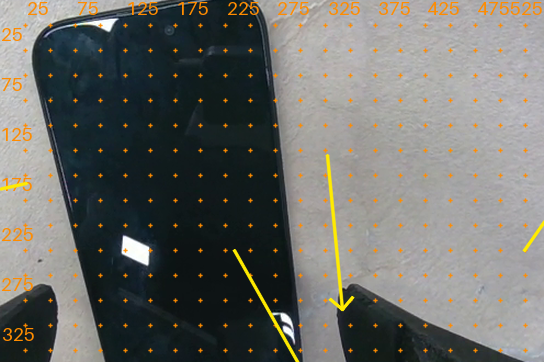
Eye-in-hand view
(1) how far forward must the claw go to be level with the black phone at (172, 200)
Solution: About 27 mm.
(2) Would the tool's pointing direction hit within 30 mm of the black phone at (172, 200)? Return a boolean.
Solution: True
